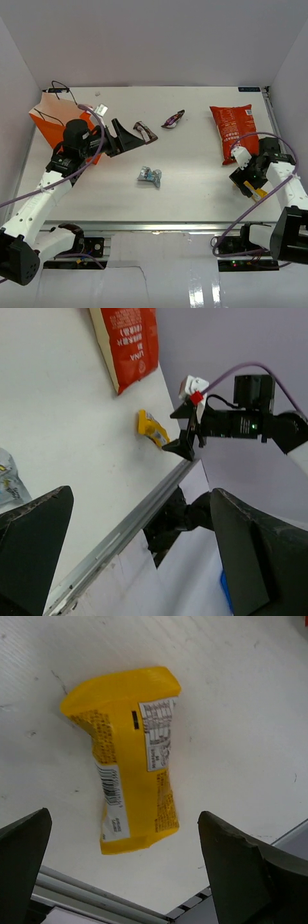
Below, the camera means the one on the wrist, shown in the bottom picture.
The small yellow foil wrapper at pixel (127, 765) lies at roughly 0.15 m from the camera.
